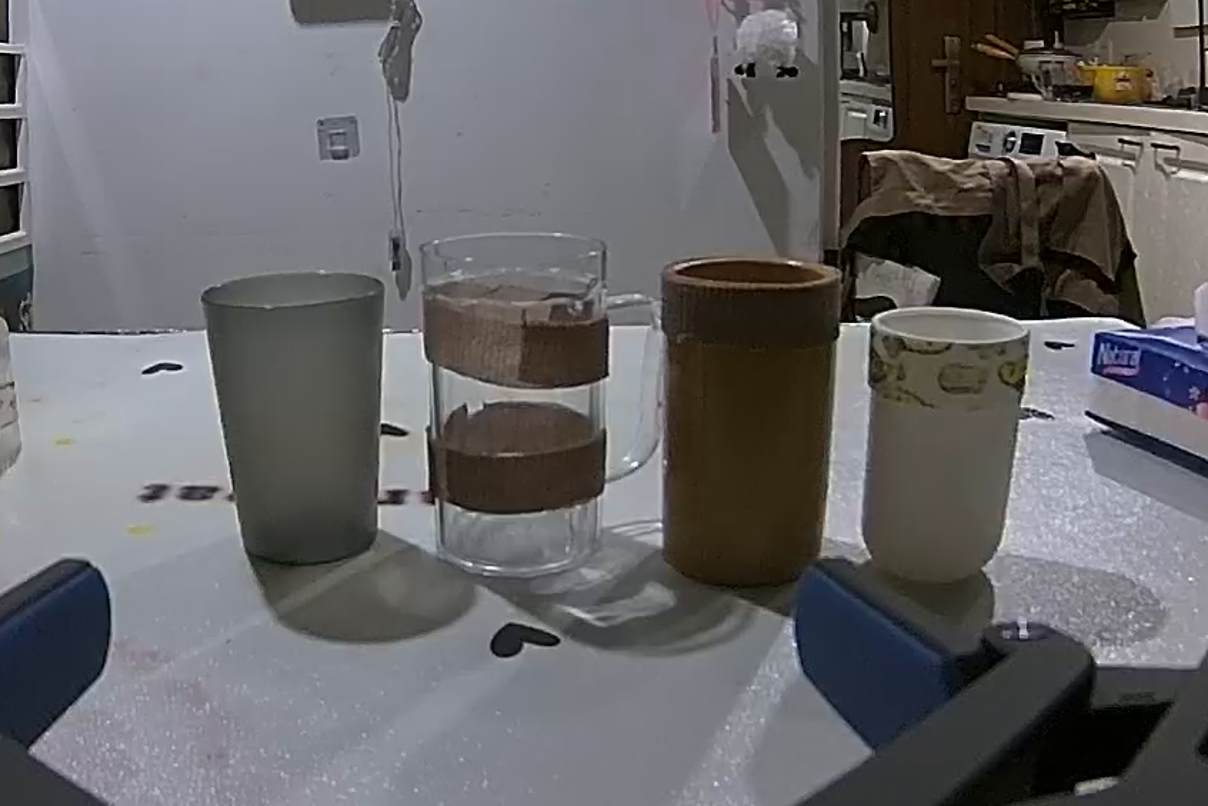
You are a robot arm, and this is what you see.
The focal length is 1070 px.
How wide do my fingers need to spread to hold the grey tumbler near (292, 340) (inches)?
Approximately 2.5in
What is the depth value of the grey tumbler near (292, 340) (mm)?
Approximately 405mm
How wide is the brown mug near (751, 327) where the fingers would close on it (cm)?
Approximately 6.4cm
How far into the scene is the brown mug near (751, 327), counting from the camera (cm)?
Approximately 37.7cm
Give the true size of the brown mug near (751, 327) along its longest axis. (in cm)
Approximately 13.2cm
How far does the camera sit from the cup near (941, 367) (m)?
Approximately 0.352m
